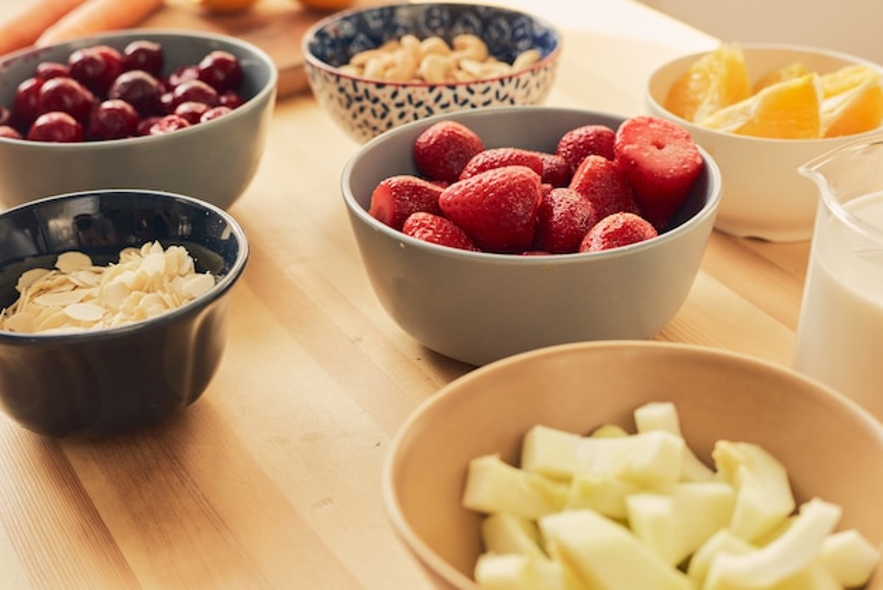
The breadth of the fresh strawberry at column 658, row 165 is about 3.2 cm.
The actual distance between the gray bowl of strawberries at column 531, row 226 and the dark red cherry at column 65, row 98 is close to 24.5 cm.
Between the dark red cherry at column 65, row 98 and the honeydew melon chunk at column 604, row 455, the more distant from the lens is the dark red cherry.
The span of the dark red cherry at column 65, row 98 along its longest direction is 2.5 cm.
Measured end to end, the gray bowl of strawberries at column 531, row 226 is approximately 13.8 cm.
From the lens, the orange slice at column 775, row 112 is about 71.5 cm away.
